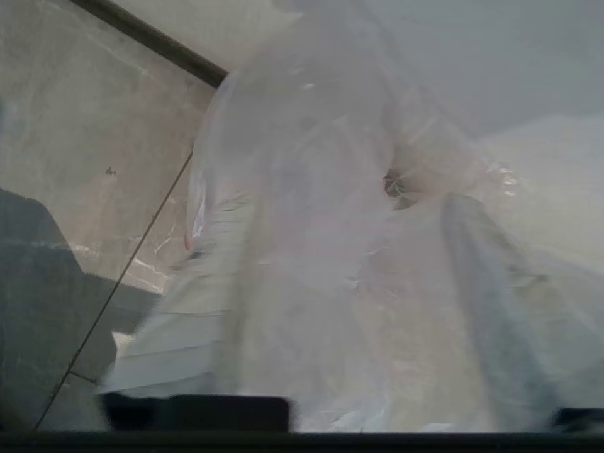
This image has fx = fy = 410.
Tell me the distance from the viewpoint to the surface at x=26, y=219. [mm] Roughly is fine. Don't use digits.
four hundred fifty-five millimetres

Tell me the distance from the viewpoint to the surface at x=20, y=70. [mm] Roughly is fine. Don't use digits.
four hundred forty-four millimetres

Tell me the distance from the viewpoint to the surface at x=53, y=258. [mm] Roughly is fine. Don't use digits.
four hundred sixty-two millimetres

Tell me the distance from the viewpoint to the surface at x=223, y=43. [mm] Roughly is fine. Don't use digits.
three hundred seventy-two millimetres

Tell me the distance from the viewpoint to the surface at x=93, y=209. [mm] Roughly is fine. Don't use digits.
four hundred sixty-seven millimetres

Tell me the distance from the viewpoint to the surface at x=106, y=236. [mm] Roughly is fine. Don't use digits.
four hundred seventy-two millimetres

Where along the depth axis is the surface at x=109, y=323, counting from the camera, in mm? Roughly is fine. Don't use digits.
four hundred seventy-eight millimetres

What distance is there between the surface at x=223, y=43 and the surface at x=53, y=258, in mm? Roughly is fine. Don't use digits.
three hundred three millimetres

